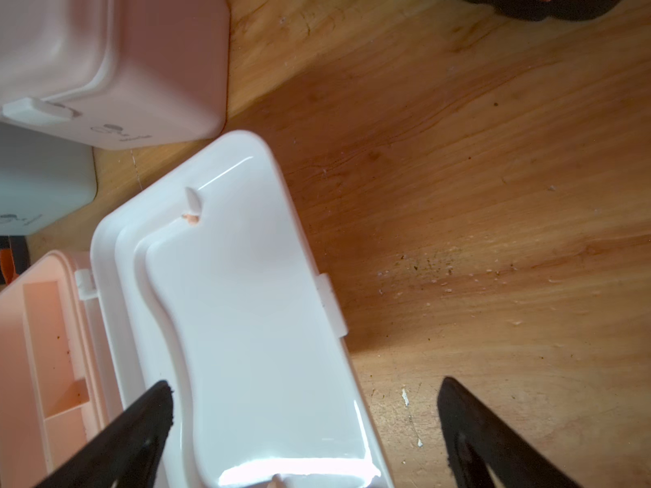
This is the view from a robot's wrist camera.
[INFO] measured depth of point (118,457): 3 inches
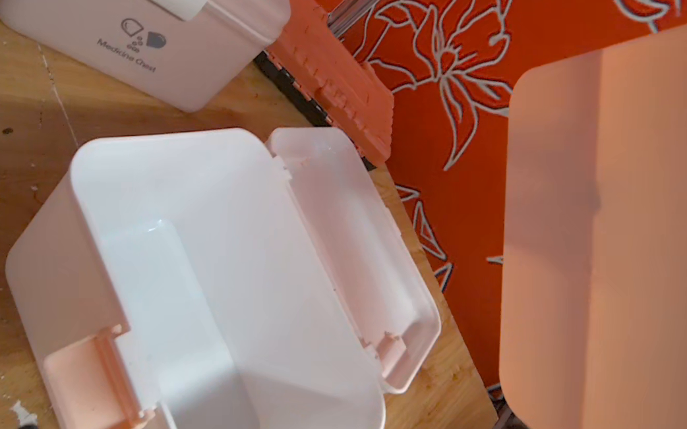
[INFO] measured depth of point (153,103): 17 inches
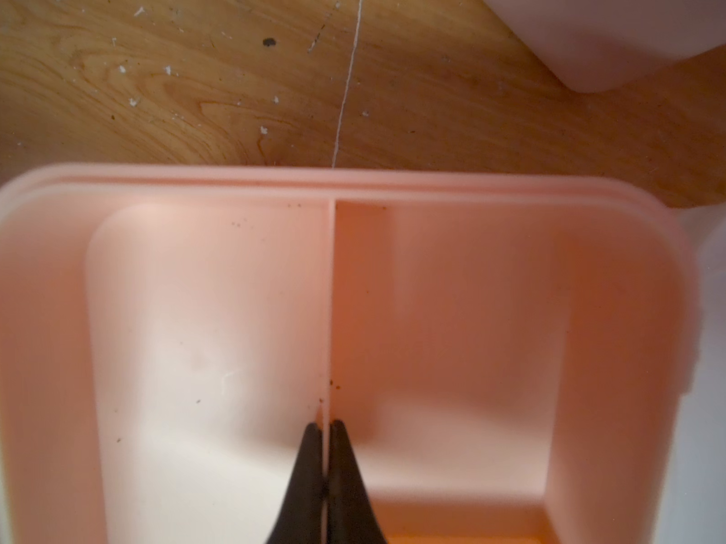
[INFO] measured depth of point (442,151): 8 inches
